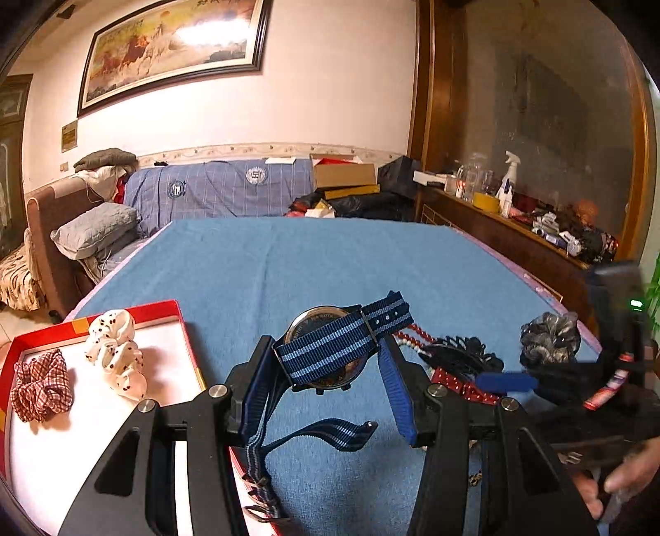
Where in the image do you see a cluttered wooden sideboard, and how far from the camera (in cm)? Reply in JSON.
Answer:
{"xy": [516, 231], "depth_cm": 63.3}

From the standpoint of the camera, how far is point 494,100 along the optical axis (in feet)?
2.81

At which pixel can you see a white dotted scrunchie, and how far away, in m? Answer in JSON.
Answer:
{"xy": [116, 355], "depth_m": 0.142}

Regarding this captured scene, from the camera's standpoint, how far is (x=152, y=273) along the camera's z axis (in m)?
0.36

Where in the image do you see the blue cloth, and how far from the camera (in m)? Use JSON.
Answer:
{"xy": [322, 255], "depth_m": 0.475}

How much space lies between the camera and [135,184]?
55.04 inches

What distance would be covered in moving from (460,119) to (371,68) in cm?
79.6

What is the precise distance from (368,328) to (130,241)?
6.105 feet

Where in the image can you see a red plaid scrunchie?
(39, 386)

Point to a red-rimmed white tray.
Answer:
(76, 357)

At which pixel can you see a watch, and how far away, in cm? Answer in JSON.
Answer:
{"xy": [330, 351], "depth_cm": 11.0}

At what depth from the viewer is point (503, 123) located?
2.748 ft

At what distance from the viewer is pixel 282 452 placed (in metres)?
0.16

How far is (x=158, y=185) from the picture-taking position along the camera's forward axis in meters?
1.42

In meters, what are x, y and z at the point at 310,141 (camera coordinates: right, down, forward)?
(-0.126, -0.998, 1.688)

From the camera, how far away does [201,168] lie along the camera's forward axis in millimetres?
1504

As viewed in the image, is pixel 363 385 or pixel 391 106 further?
pixel 391 106

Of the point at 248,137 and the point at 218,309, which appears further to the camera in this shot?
the point at 248,137

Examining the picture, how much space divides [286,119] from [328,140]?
35.0 cm

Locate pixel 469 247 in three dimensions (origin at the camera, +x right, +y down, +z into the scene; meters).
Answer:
(0.383, -0.078, 0.609)

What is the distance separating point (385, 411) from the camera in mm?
198

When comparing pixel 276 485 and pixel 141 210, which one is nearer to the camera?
pixel 276 485

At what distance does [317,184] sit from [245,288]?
1109mm
